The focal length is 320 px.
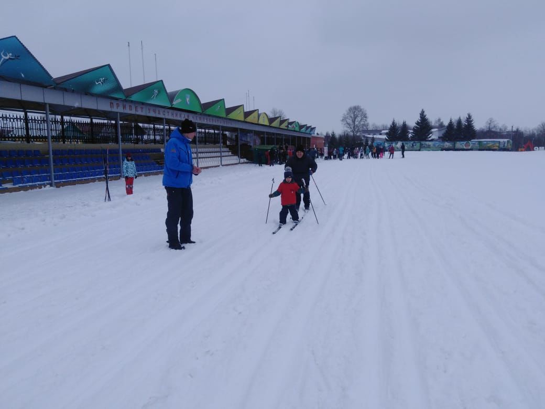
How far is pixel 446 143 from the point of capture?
5153 centimetres

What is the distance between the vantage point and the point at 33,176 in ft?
38.4

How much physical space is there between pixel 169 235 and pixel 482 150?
57.4 m

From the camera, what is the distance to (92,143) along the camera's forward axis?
668 inches

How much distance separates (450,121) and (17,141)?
7301cm

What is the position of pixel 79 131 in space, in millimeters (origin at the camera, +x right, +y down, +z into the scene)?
(-9859, -3706, 16531)

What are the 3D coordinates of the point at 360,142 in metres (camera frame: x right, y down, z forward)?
(15.76, -11.08, 57.78)

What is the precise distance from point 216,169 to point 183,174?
651 inches

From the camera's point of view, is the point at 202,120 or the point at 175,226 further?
the point at 202,120

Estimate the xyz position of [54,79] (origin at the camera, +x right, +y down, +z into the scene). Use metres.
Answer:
(-7.49, -4.28, 11.13)

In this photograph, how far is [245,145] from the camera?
2850 centimetres

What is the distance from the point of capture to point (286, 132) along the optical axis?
3566cm

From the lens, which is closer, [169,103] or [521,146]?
[169,103]

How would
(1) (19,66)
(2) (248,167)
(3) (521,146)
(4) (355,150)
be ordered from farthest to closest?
(3) (521,146) → (4) (355,150) → (2) (248,167) → (1) (19,66)

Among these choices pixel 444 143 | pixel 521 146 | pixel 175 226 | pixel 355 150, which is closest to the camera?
pixel 175 226

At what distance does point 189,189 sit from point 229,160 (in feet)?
69.0

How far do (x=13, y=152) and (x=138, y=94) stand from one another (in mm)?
5310

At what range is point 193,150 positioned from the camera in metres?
23.3

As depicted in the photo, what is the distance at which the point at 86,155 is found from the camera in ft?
50.4

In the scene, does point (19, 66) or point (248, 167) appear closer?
point (19, 66)

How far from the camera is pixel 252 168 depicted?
22.0 meters

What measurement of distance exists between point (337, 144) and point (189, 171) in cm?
6194

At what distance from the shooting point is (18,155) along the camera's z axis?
12734mm
